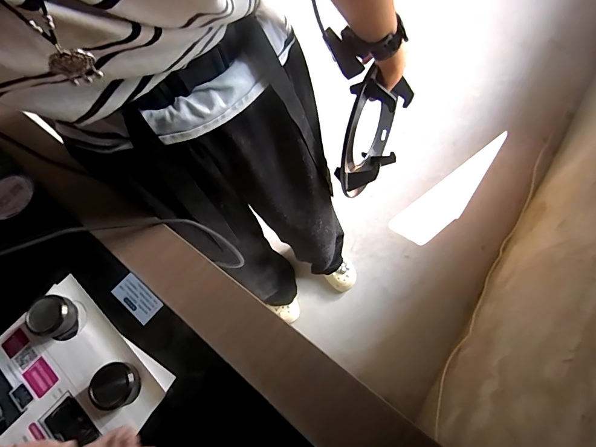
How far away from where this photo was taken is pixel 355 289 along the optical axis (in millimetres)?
1206

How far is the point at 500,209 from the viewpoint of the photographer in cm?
121.6

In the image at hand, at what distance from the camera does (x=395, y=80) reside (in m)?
0.50

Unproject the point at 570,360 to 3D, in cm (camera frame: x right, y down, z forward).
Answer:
(44.0, 22.1, 55.4)

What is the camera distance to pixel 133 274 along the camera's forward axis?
407mm

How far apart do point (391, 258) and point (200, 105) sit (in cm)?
99.7

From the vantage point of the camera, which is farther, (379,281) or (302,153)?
(379,281)

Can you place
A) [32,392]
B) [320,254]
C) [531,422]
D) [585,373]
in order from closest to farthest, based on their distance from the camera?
[32,392] → [585,373] → [531,422] → [320,254]

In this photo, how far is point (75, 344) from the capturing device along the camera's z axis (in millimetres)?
379

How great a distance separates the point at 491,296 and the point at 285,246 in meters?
0.64

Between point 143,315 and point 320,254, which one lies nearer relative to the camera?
point 143,315

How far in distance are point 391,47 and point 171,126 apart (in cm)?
29.0

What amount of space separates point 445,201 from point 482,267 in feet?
0.94

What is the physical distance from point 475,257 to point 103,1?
1.26 m

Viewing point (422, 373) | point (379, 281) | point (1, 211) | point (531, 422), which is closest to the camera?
point (1, 211)

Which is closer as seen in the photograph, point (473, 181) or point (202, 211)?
point (202, 211)

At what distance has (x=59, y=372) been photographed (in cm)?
36.8

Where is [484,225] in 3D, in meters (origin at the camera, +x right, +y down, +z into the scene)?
(0.669, 0.005, 1.232)

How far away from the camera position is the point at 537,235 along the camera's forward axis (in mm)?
1025

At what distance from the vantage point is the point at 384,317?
45.58 inches

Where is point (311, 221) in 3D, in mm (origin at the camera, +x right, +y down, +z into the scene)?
(26, -3, 659)

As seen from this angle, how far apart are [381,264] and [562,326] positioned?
609 millimetres

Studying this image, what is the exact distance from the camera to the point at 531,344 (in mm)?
716
